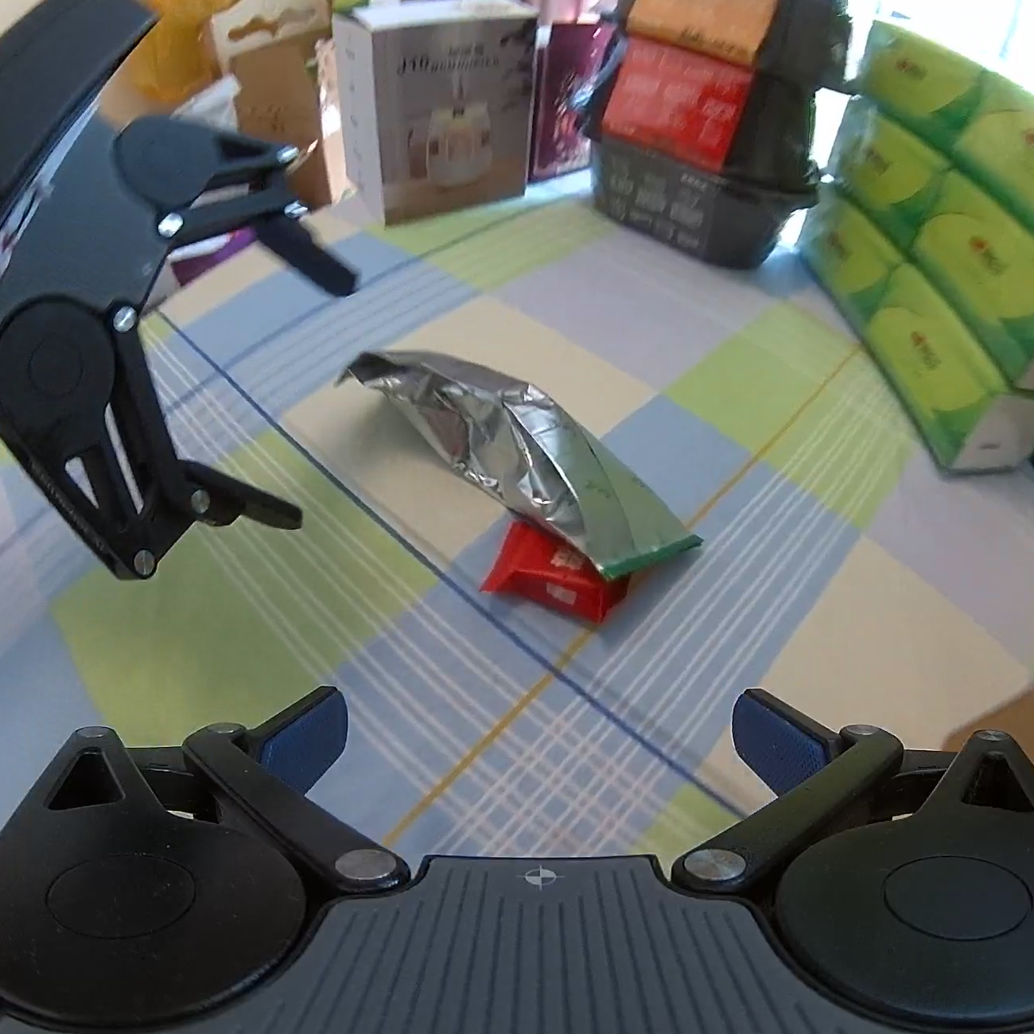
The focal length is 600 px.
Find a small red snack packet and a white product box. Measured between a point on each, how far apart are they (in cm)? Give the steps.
Small red snack packet: pixel (557, 576), depth ≈ 24.4 cm
White product box: pixel (437, 110), depth ≈ 35.7 cm
Gap across the image ≈ 35.2 cm
Depth gap = 35.7 - 24.4 = 11.3 cm
Distance = √(gap across the image² + depth gap²) = √(35.2² + 11.3²) = 37.0 cm
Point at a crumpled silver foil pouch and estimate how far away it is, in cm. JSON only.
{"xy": [508, 429], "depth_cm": 25.5}
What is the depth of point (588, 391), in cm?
33.7
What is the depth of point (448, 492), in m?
0.29
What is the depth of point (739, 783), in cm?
22.7
